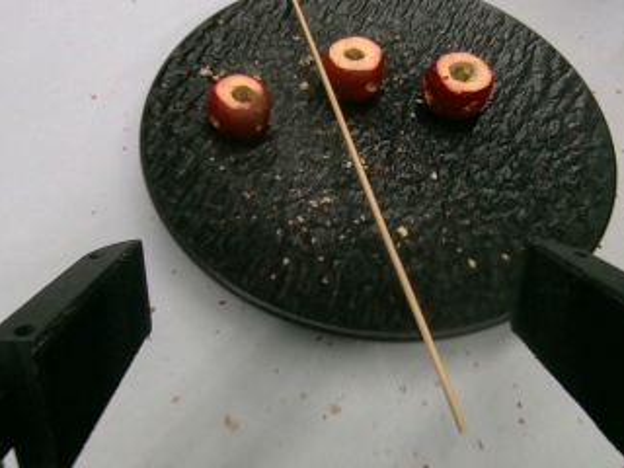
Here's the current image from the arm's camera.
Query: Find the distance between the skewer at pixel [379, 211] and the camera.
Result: 18.2 centimeters.
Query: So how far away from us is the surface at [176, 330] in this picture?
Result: 16.5 centimeters.
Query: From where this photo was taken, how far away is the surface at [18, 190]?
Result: Estimated at 19.2 centimeters.
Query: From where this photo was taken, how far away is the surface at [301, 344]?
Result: The surface at [301, 344] sits about 16.5 centimeters away.
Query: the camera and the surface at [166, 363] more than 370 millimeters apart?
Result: no
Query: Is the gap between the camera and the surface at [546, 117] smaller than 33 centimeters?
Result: yes
